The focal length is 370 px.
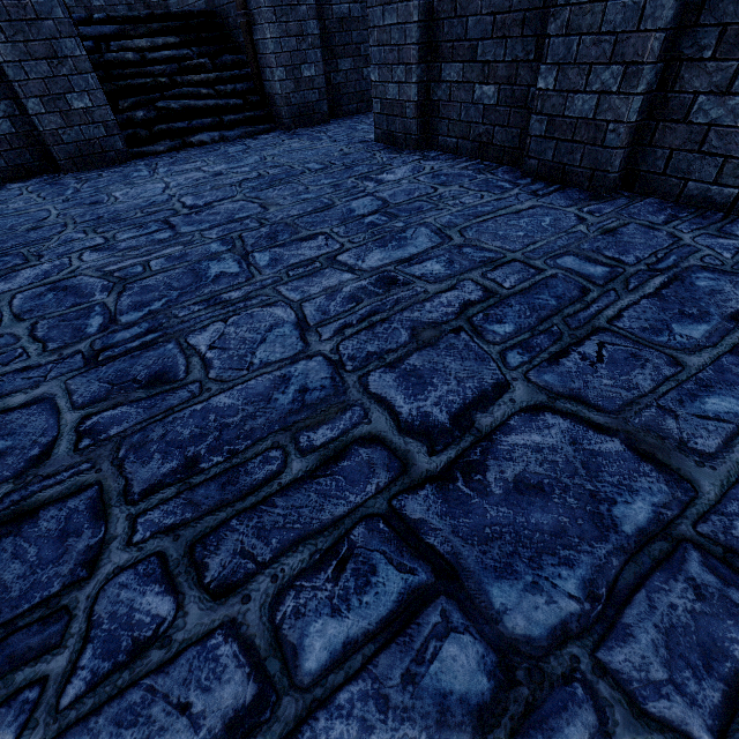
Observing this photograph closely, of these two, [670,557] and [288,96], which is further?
[288,96]

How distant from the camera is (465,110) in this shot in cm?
444

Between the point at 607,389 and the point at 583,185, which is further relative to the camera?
the point at 583,185

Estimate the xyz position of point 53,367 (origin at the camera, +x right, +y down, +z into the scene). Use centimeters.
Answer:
(-176, -1, 206)

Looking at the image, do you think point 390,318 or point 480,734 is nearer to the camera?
point 480,734

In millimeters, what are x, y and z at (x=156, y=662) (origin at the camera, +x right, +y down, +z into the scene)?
(-593, 815, 1029)

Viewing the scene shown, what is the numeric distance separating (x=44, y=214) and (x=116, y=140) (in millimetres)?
2390

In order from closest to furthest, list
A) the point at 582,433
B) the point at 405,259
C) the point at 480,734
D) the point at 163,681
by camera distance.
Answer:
the point at 480,734 < the point at 163,681 < the point at 582,433 < the point at 405,259

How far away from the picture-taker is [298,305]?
7.75 ft

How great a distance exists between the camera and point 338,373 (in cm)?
186

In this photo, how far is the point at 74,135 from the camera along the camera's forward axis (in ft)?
17.9

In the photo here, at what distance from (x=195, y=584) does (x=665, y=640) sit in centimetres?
135

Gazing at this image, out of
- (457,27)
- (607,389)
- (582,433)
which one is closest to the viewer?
(582,433)

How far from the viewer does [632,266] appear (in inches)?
95.6

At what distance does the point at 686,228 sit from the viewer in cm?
278

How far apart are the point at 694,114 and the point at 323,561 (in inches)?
159

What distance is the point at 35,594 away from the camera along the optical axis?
118cm

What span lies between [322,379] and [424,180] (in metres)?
3.24

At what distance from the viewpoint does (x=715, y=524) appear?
3.91ft

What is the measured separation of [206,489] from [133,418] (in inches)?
24.0

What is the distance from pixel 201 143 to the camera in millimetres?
6504

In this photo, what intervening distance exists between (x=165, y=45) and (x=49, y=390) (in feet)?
28.2

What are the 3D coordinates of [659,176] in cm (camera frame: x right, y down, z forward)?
(249, -166, 317)
